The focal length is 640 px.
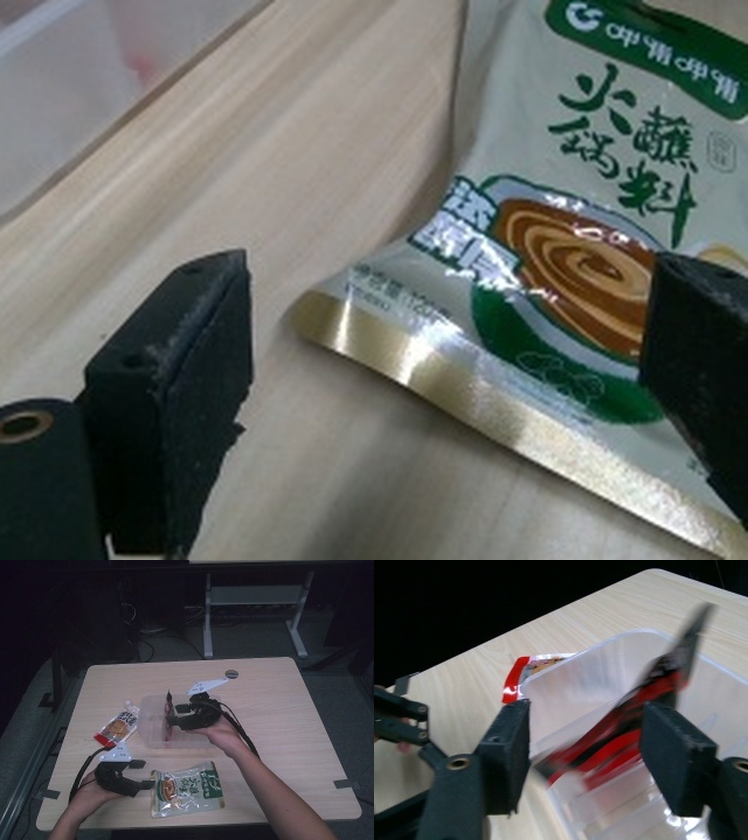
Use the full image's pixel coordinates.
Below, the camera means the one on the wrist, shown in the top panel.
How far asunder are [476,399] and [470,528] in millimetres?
27

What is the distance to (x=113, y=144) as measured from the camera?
169 mm

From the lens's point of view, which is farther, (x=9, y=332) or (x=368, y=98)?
(x=368, y=98)

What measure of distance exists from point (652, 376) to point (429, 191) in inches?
3.60

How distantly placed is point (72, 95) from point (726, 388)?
0.139 m

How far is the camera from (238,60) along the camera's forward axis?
189 mm

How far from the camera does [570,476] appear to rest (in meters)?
0.137

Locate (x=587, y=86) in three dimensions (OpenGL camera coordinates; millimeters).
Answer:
(65, 59, -189)

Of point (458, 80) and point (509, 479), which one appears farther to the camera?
point (458, 80)

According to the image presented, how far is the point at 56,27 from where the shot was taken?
12.3cm

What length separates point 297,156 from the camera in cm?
17.5

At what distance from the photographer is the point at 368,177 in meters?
0.175

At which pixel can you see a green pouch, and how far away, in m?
[608,197], 0.165 m

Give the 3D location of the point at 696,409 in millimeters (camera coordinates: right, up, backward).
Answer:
(44, -18, -87)

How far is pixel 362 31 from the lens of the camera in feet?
0.664

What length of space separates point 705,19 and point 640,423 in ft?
0.559

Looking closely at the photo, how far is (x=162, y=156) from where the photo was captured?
0.170 m

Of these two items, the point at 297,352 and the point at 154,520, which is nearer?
the point at 154,520
